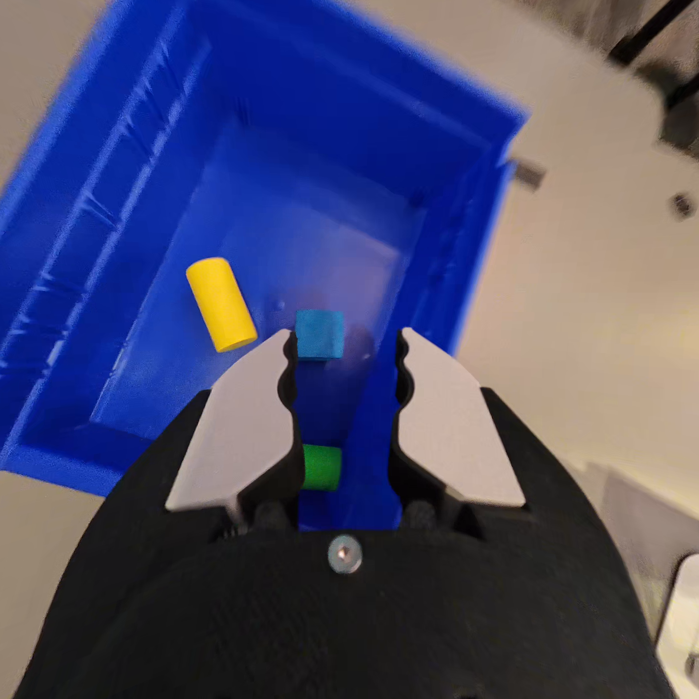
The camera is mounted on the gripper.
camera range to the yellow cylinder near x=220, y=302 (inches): 7.2
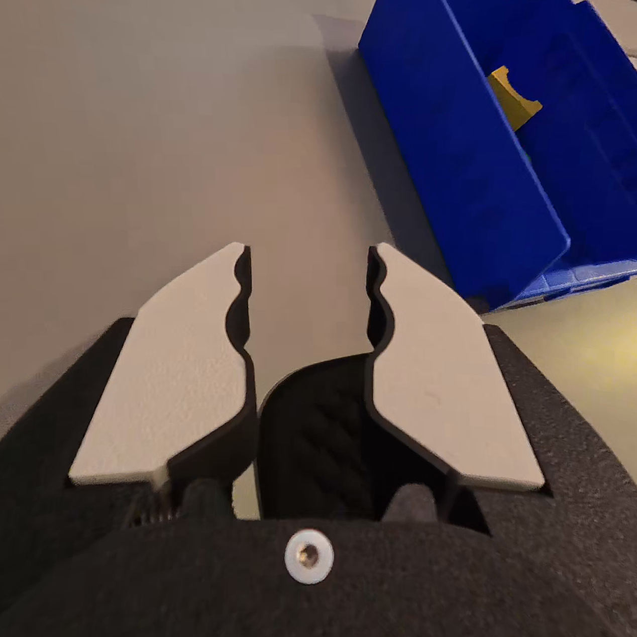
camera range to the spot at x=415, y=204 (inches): 12.9
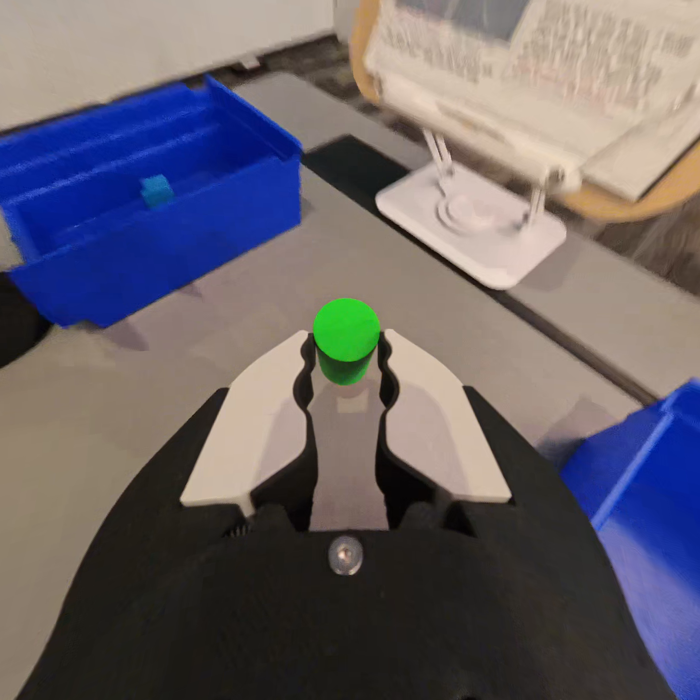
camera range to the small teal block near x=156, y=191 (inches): 14.1
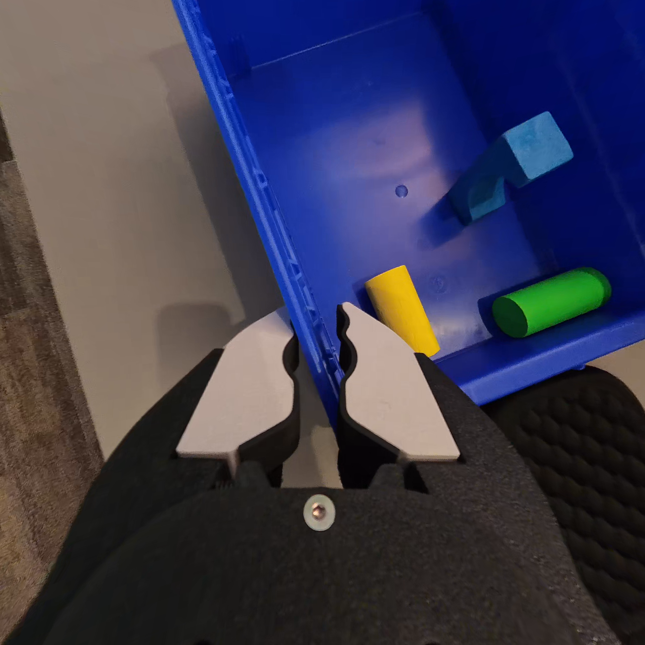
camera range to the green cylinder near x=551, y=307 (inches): 6.9
